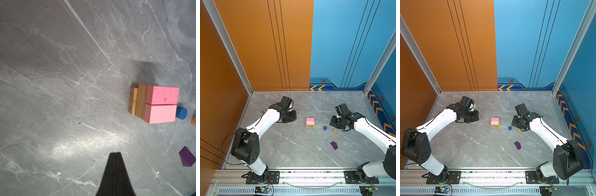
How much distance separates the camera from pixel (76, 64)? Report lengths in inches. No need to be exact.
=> It's about 7 inches away.
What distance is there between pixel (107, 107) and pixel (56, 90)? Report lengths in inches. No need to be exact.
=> Straight line: 4 inches.
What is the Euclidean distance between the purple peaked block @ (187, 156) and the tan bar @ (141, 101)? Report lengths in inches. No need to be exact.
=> Just about 10 inches.
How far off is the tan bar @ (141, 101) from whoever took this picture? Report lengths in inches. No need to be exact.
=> Maybe 8 inches.
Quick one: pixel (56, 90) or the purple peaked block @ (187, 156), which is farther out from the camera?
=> the purple peaked block @ (187, 156)
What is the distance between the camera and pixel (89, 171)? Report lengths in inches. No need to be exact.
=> Roughly 9 inches from the viewpoint.
